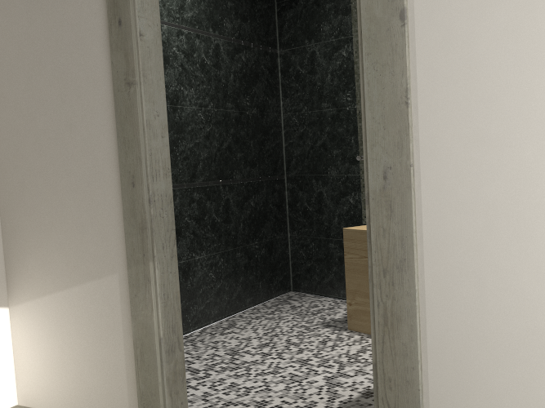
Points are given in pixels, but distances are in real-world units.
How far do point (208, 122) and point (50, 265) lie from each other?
6.96 ft

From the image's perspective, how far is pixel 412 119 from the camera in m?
2.49

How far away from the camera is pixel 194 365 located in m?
4.54

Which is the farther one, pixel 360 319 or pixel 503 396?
pixel 360 319

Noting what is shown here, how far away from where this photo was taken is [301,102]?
6371mm

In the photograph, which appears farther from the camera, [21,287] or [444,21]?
[21,287]

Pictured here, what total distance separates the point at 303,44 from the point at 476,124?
4086 mm

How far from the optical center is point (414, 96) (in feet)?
8.12

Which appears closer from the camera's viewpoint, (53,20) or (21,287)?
(53,20)

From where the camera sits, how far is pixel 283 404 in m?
3.66

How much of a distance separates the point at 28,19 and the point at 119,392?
182 centimetres

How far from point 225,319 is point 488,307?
3571 millimetres

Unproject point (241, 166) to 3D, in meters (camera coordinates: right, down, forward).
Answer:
(-0.24, -0.31, 6.03)

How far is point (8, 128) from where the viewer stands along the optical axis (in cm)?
393

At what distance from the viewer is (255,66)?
6246 millimetres

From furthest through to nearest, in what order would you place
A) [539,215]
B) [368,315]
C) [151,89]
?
[368,315], [151,89], [539,215]

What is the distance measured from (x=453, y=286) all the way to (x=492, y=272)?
15 cm

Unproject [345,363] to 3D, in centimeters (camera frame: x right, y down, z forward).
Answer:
(43, 95, 426)

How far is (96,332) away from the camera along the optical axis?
12.0 ft

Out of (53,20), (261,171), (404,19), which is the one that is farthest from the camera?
(261,171)

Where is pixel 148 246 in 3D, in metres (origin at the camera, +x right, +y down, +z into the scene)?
(-0.53, 0.19, 3.36)

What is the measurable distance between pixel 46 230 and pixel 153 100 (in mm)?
943

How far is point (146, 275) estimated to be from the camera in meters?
3.38
